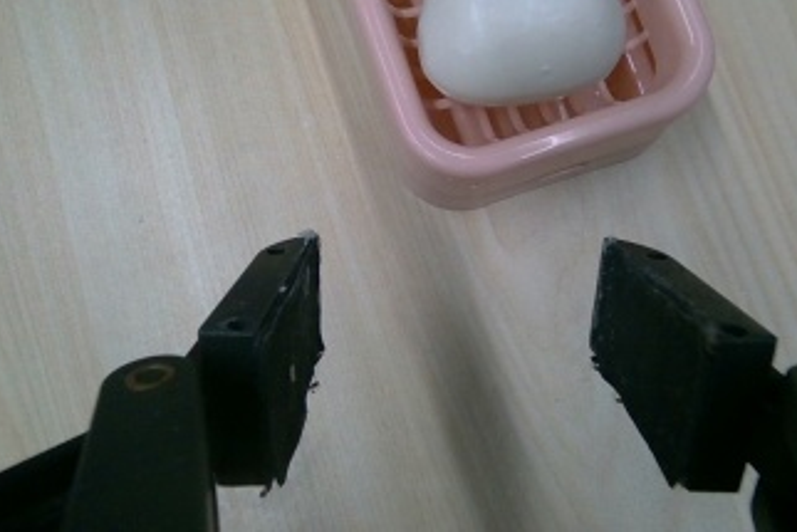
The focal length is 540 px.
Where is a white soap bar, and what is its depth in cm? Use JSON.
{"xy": [521, 33], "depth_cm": 12.3}
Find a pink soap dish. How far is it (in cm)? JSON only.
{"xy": [483, 154], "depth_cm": 13.2}
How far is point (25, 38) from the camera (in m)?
0.174
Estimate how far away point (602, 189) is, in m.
0.163
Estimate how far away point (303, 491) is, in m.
0.153
